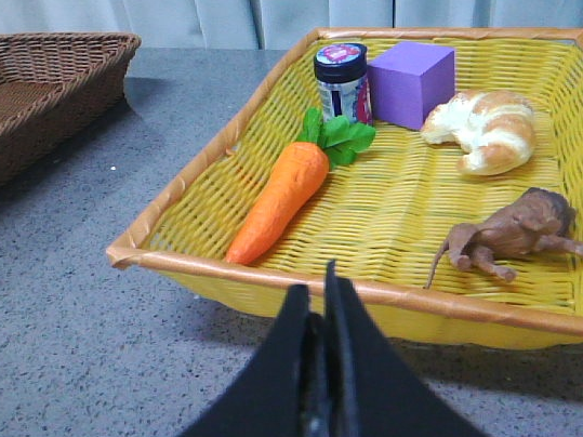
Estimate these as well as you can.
If the two objects switched spots, which would shift right in the camera's view, the brown toy animal or the purple block at (409, 76)?
A. the purple block
B. the brown toy animal
Answer:
A.
Sorting items by how far they are from the camera, closest first, does the purple block at (409, 76) come after the brown toy animal?
A. no
B. yes
Answer:
B.
Relative to the brown toy animal, is the camera's pointing error a leftward one?
A. yes
B. no
Answer:
A.
Suppose you tipped the photo onto its side so its top edge faced right. Which of the brown toy animal or the purple block at (409, 76) would sit nearer the right edge?
A. the brown toy animal
B. the purple block
Answer:
B.
Cropping slivers off the image's lower edge, which object is lost sooner, the croissant or the brown toy animal?
A. the brown toy animal
B. the croissant
Answer:
A.
